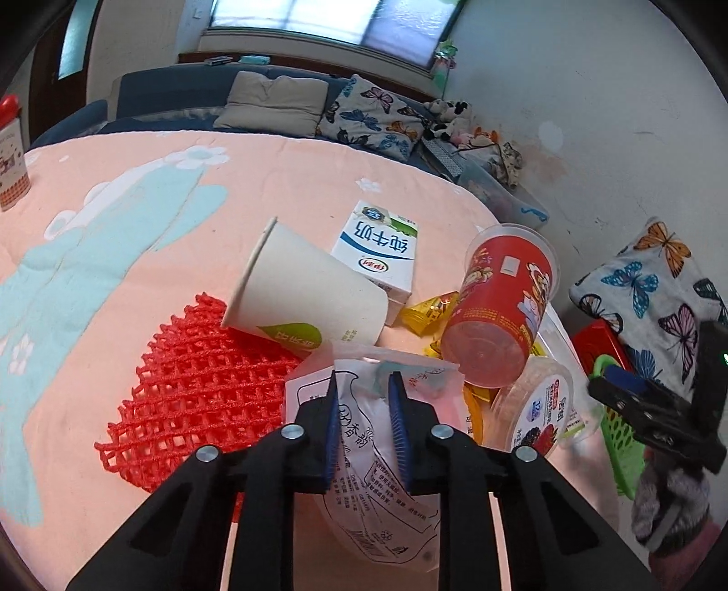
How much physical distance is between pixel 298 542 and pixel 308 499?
2.7 cm

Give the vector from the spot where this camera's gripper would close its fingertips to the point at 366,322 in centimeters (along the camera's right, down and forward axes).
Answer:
(0.2, -2.8, 2.7)

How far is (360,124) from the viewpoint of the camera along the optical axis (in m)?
1.393

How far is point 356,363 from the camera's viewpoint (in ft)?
0.354

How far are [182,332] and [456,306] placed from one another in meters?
0.171

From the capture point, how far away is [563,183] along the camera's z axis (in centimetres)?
95.1

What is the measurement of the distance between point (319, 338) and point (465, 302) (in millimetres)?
89

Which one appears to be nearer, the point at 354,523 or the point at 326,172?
the point at 354,523

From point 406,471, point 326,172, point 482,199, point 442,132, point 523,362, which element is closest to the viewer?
point 406,471

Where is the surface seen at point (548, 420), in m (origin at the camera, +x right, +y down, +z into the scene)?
(0.135, 0.081, 0.161)

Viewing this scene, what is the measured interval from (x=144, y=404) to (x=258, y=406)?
0.221 ft

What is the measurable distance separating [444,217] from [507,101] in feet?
5.086

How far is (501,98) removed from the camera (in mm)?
1211

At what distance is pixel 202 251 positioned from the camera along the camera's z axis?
0.690ft

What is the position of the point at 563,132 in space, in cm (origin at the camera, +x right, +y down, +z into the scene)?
(96.7, -85.7, 88.4)

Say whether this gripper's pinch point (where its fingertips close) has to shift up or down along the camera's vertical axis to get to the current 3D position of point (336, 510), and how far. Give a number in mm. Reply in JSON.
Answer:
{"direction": "down", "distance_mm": 42}

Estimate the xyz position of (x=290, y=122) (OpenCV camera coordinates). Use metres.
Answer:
(-0.407, -1.052, 1.280)

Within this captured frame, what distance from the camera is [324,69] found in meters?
1.408

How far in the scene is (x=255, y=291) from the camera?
126 millimetres

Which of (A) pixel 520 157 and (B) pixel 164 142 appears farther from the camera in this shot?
(A) pixel 520 157

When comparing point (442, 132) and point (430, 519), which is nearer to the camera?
point (430, 519)

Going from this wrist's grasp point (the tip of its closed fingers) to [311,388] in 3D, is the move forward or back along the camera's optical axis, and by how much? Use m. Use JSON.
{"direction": "back", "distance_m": 0.020}

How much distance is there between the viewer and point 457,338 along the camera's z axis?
16.0cm

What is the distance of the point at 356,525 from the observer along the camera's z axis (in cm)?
8.3

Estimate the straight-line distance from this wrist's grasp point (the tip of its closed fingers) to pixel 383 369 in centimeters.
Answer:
2.5

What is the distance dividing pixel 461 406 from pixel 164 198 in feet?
1.107

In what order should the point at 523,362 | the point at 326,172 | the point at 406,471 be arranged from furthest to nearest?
the point at 326,172 → the point at 523,362 → the point at 406,471
